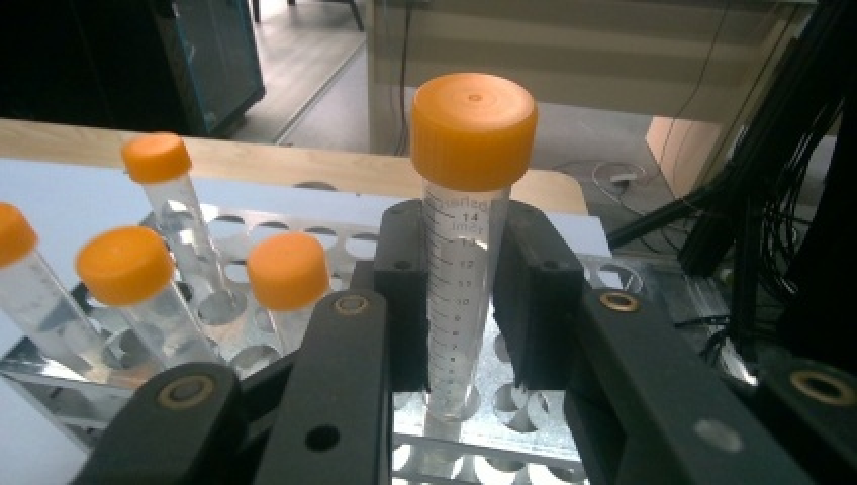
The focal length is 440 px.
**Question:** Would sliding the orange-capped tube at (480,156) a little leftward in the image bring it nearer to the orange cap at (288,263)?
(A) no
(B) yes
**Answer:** B

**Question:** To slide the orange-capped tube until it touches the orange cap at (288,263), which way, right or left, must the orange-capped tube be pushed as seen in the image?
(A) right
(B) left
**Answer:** B

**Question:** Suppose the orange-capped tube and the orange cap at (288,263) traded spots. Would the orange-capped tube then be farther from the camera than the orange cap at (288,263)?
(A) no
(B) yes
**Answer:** B

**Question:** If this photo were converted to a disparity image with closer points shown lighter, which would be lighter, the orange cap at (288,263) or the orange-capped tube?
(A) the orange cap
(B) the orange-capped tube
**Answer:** B

